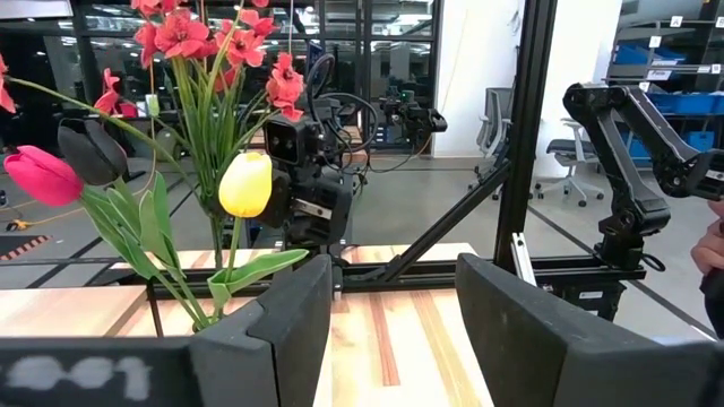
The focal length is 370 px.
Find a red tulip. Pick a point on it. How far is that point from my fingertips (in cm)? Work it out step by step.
Where the fingertips would meet: pixel (398, 271), depth ≈ 11.0 cm
Red tulip: pixel (41, 174), depth ≈ 25.3 cm
Forward = object depth - fingertip depth = 25.3 - 11.0 = 14.3 cm
Right of the fingertips ≈ -23.5 cm
Down from the fingertips ≈ -4.2 cm
Straight-line distance = sqrt(forward^2 + right^2 + down^2) = sqrt(14.3^2 + (-23.5)^2 + (-4.2)^2) = 27.8 cm
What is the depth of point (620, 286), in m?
0.686
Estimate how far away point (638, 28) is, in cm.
378.0
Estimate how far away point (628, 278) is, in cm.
69.0
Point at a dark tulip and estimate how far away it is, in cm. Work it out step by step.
Pixel: (96, 158)
Edges: (71, 165), (109, 136)
Size in pixels = sqrt((109 - 71)^2 + (165 - 136)^2) = 48 px
Real size ≈ 3.3 cm
Distance = focal length * real size / size in pixels = 370 * 3.3 / 48 = 25.4 cm
